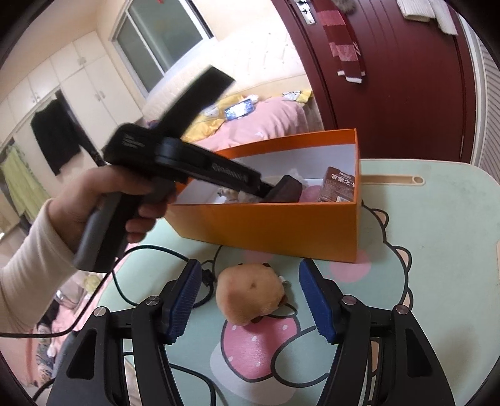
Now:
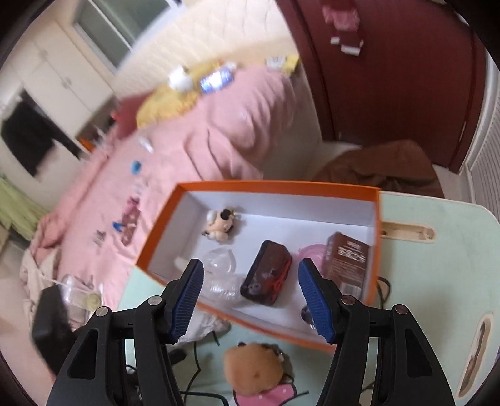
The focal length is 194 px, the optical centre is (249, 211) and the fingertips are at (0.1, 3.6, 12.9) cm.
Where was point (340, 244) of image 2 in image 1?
[333, 172]
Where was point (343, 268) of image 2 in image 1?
[337, 187]
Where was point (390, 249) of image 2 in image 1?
[382, 191]
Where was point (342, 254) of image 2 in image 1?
[335, 179]
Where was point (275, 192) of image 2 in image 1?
[279, 150]
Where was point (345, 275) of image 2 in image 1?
[339, 192]
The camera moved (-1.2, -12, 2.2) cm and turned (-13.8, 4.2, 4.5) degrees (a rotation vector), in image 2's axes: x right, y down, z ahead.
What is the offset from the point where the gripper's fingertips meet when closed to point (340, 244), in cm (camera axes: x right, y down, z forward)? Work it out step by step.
In image 1: (333, 172)
Lens distortion: small
Without the rotation = (333, 172) rotated by (13.8, -4.2, -4.5) degrees = (318, 115)
Parallax in y = 115 - 244 = -129 px
Pixels from centre = 115 - 211 = -96 px
Depth = (focal length * move down - pixels from centre * move ahead) / parallax = (194 * (-12) - (-96) * 2.2) / (-129) = (-2328 - (-211.2)) / (-129) = -2116.8 / (-129) = 16.4 cm
Right of the camera: about 8.5 cm
Down from the camera: about 3.0 cm
From the fingertips = (right, down, depth) - fingertips = (8.5, 3.0, 16.4) - (0.1, 3.6, 12.9) = (8.4, -0.6, 3.5) cm
Between the fingers? no
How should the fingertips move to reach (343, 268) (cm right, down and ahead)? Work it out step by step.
In image 1: (337, 187)
Lens distortion: too large to triangulate
Depth by eye: about 14.7 cm
Right of the camera: about 8.1 cm
Down from the camera: about 4.8 cm
From the fingertips = (right, down, depth) - fingertips = (8.1, 4.8, 14.7) - (0.1, 3.6, 12.9) = (8.0, 1.2, 1.8) cm
Between the fingers? no
